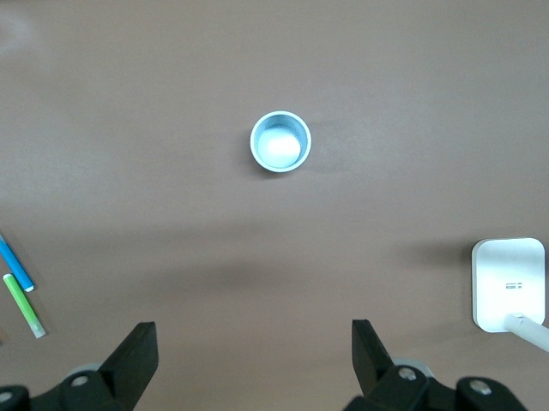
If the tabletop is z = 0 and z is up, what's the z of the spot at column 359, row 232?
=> 0.000 m.
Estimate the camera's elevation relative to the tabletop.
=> 0.587 m.
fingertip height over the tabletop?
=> 0.430 m.
